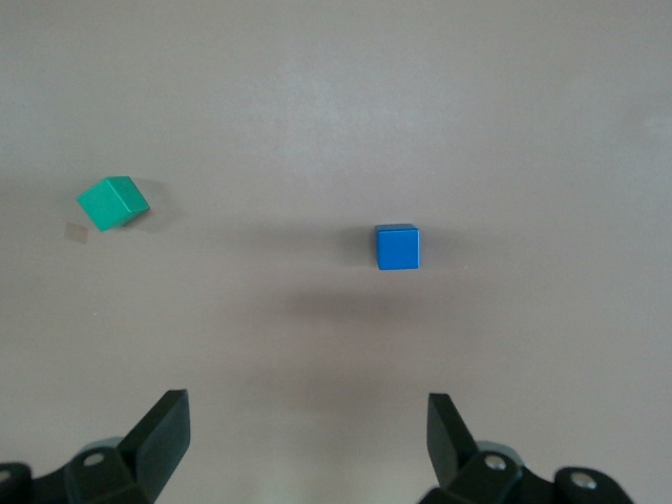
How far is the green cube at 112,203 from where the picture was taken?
486 millimetres from the camera.
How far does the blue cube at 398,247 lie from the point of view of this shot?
I'd say 492 millimetres.
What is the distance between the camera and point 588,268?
Close to 540 millimetres.
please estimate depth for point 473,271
Maybe 545 millimetres.
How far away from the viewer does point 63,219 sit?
Close to 543 millimetres.
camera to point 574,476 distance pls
Around 98 millimetres.
